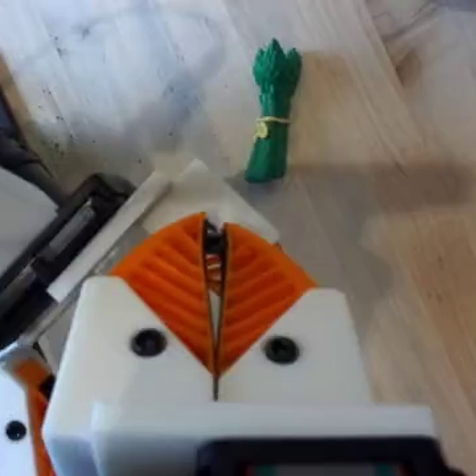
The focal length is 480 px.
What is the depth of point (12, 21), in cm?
40.4
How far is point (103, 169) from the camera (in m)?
0.40
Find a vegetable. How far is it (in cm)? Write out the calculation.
Location: (275, 113)
Edges: (260, 182), (280, 45)
Size in the image = √((280 - 260)² + (182 - 45)²) = 138 px
Physical size ≈ 9.9 cm
Depth = focal length × physical size / size in the image = 480 × 9.9 / 138 = 34.4 cm
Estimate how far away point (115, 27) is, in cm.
38.9
